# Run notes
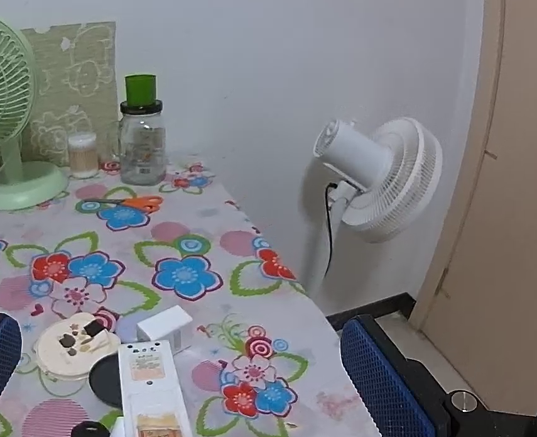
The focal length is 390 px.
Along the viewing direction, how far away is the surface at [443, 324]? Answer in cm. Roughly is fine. approx. 131 cm
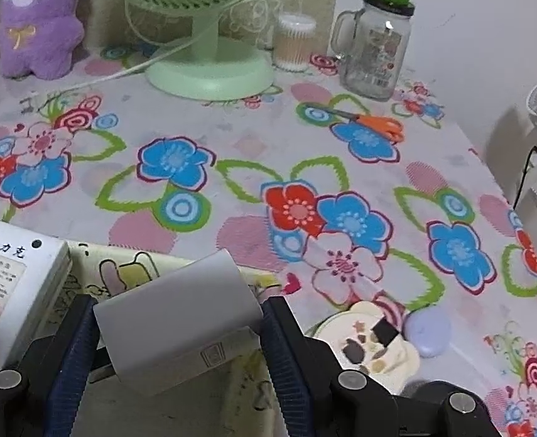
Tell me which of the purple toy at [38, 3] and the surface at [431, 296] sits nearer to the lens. the surface at [431, 296]
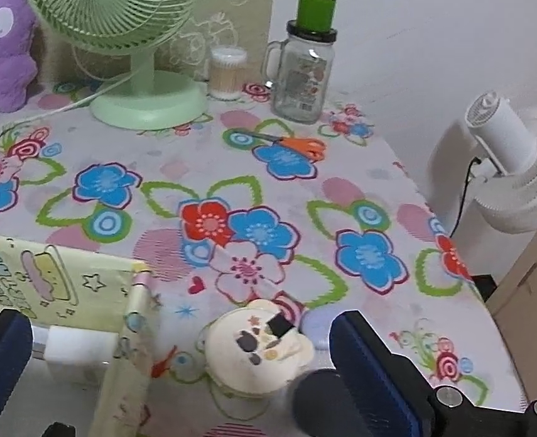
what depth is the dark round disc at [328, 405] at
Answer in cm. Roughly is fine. approx. 25 cm
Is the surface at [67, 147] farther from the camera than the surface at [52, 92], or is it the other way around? the surface at [52, 92]
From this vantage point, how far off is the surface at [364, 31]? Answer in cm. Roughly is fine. approx. 63 cm
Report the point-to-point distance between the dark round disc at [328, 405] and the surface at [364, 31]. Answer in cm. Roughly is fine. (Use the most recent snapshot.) approx. 61 cm
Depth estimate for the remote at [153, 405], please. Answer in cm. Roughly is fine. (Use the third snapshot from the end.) approx. 24 cm
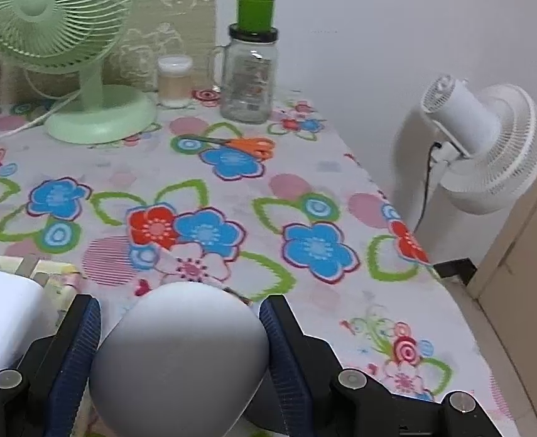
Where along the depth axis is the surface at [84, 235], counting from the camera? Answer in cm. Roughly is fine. approx. 35 cm
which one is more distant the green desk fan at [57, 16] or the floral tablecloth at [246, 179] the floral tablecloth
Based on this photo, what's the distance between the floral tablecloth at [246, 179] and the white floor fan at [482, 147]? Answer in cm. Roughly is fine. approx. 52 cm
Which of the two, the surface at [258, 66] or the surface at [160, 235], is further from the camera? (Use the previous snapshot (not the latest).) the surface at [258, 66]
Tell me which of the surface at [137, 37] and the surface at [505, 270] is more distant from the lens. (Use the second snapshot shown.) the surface at [137, 37]
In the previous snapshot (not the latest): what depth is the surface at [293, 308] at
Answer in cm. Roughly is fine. approx. 32 cm
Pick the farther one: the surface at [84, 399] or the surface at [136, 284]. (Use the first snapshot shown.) the surface at [136, 284]
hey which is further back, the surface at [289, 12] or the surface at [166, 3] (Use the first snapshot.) the surface at [289, 12]
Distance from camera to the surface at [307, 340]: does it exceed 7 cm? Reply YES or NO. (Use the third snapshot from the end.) YES
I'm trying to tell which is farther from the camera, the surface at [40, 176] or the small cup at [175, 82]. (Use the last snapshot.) the small cup at [175, 82]
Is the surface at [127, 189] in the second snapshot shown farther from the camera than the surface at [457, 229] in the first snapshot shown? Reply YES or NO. NO
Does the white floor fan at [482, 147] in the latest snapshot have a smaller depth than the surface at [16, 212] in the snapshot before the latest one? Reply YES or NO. NO
